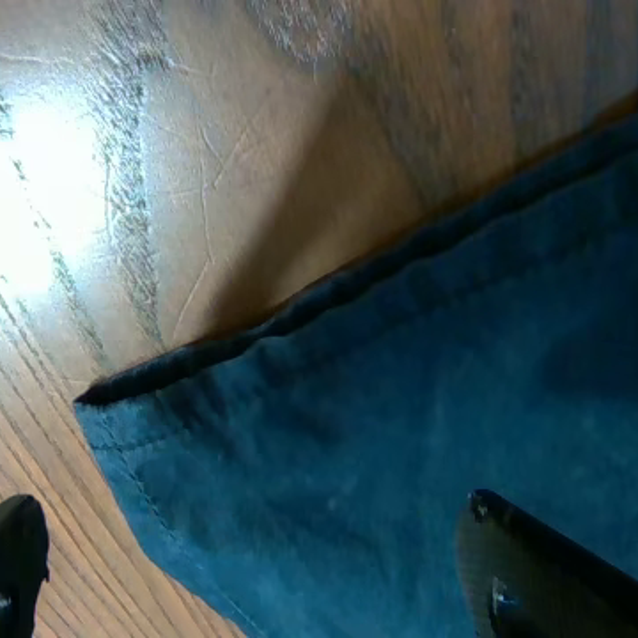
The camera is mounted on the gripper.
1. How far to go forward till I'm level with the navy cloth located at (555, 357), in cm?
2.7 centimetres.
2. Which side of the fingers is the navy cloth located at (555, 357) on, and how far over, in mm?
61 millimetres to the right.
